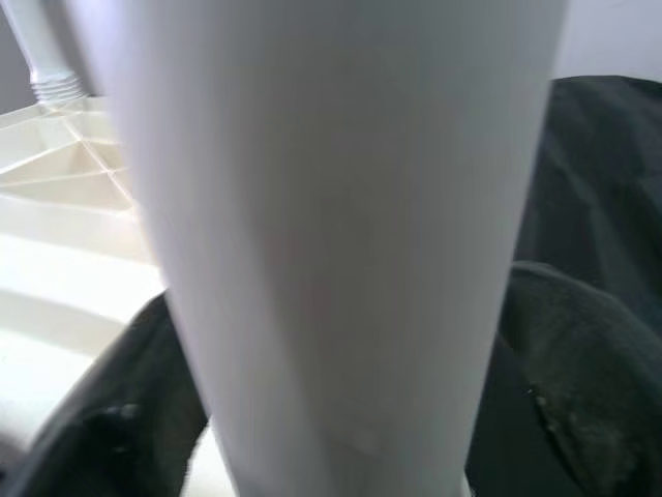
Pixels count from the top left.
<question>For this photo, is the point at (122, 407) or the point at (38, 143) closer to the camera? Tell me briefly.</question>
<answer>It's the point at (122, 407).</answer>
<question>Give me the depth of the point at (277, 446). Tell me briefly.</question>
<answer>Close to 0.060 metres.</answer>
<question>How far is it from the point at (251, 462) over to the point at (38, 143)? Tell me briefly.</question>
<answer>The distance is about 0.366 metres.</answer>
